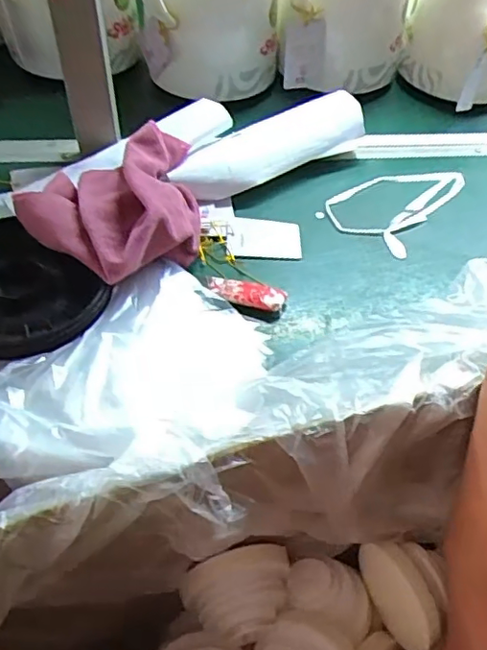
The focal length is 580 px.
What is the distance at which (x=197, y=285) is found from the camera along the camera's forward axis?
0.485 meters

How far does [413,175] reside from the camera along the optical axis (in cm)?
63.2

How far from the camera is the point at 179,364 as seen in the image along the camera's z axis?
17.45 inches

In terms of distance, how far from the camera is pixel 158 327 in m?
0.460

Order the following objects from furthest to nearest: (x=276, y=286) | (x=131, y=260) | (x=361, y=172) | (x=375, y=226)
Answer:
1. (x=361, y=172)
2. (x=375, y=226)
3. (x=276, y=286)
4. (x=131, y=260)

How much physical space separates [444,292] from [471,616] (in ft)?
0.874

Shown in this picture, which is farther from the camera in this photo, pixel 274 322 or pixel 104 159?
pixel 104 159

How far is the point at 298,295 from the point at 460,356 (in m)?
0.178

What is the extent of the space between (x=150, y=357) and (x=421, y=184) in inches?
14.46

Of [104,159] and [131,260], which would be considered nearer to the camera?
[131,260]

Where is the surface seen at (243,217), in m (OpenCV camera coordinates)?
(0.000, -0.105, 0.565)

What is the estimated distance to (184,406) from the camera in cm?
41.4

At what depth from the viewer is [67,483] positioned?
29.8 cm

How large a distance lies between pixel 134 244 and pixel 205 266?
90 mm

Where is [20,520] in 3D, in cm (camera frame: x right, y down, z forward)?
(-11.0, 9.7, 29.0)

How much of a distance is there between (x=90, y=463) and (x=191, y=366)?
0.342 ft

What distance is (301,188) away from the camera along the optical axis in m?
0.598

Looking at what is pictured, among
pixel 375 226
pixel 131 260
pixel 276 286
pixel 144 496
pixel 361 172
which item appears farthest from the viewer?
pixel 361 172

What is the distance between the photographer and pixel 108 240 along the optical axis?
0.466 metres

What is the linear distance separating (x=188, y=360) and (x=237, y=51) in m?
0.487

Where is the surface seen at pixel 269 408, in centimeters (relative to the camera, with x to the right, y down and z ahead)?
(1.5, 4.8, 33.2)

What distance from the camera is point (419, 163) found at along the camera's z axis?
0.644 m

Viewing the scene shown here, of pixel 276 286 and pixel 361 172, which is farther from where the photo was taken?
pixel 361 172
